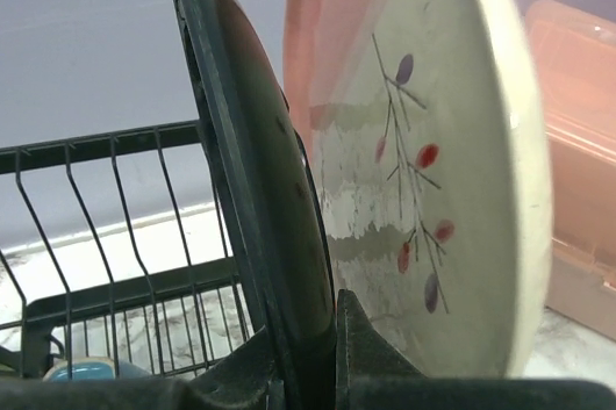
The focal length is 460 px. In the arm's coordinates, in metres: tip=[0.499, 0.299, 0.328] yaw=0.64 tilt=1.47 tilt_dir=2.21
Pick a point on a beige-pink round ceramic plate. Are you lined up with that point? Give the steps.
Beige-pink round ceramic plate: pixel (413, 88)
Where the gripper would land if lowered straight down: (323, 301)
Error right in the picture ≈ 0.024 m
Error up in the picture ≈ 0.042 m
Picture right, in the arm's axes = (cos(yaw), sin(yaw)) = (cos(0.64), sin(0.64)) = (0.802, 0.597)
Picture up, in the arm's axes = (-sin(yaw), cos(yaw)) = (-0.597, 0.802)
Move = error right × picture right + error up × picture up = 0.024 × (0.802, 0.597) + 0.042 × (-0.597, 0.802) = (-0.006, 0.048) m
Target = tip + move = (0.499, 0.299) + (-0.006, 0.048) = (0.493, 0.347) m
Length of the move = √((-0.006)² + 0.048²) = 0.048 m
Lined up (within 0.02 m)? 0.048 ≥ 0.02, so no
